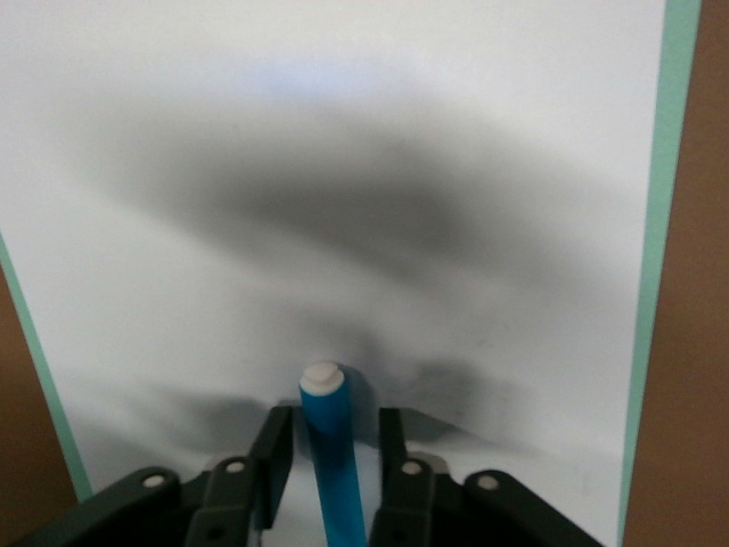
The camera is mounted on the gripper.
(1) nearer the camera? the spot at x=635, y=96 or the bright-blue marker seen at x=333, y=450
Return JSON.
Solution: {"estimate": "spot at x=635, y=96"}
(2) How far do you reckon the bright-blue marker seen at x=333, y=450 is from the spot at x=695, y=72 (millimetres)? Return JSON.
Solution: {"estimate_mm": 163}
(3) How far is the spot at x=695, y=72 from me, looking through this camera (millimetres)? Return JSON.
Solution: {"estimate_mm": 127}
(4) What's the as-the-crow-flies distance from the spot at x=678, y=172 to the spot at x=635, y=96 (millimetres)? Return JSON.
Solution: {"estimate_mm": 28}
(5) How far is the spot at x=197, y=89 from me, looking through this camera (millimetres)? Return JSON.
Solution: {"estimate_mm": 132}
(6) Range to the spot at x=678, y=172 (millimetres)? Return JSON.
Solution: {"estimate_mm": 136}
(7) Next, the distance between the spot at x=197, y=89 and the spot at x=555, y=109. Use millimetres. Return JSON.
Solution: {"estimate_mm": 108}
